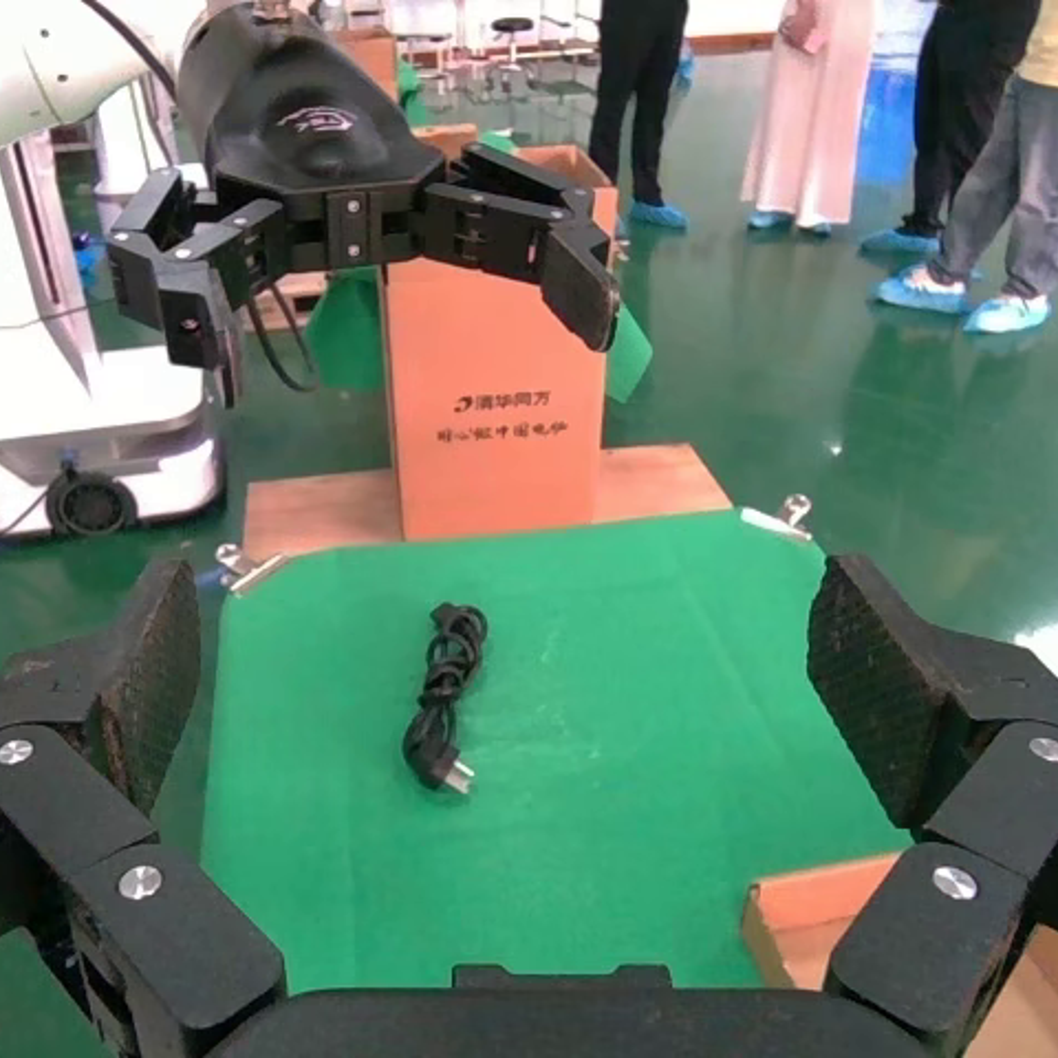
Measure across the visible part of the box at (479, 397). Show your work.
True span ≈ 41.2 cm
Endpoints: (390, 401), (603, 392)
Span in the image = sqrt((603 - 390)^2 + (401 - 392)^2) = 213 px
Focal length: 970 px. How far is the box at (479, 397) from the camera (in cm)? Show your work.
Depth = focal length * true span / span in the image = 970 * 41.2 / 213 = 187.6 cm
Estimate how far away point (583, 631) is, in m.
0.88
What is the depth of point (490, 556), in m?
0.98
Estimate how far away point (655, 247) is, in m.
4.01
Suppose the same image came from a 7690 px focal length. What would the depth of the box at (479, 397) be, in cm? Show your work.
Depth = focal length * true span / span in the image = 7690 * 41.2 / 213 = 1487.5 cm
